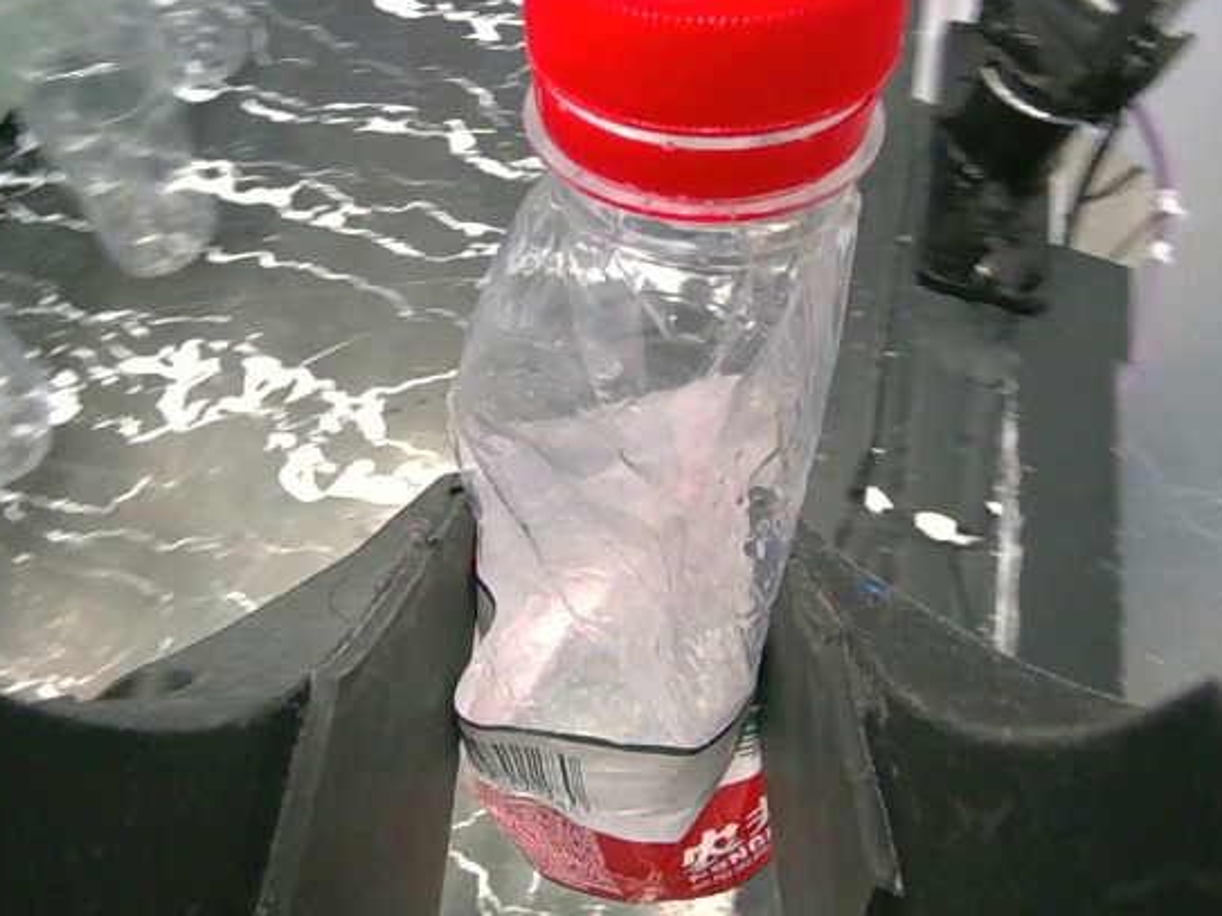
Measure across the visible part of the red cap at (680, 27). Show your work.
Real span ≈ 3.0 cm
Endpoints: (527, 27), (903, 27)
Span in pixels = 903 - 527 = 376 px
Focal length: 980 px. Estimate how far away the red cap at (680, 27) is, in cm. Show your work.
Distance from the camera = focal length × real span / span in pixels = 980 × 3.0 / 376 = 7.8 cm
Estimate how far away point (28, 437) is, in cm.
38.1
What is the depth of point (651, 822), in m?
0.125
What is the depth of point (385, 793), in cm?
9.2
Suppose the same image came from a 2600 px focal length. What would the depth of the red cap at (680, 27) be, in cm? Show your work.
Distance from the camera = focal length × real span / span in pixels = 2600 × 3.0 / 376 = 20.7 cm
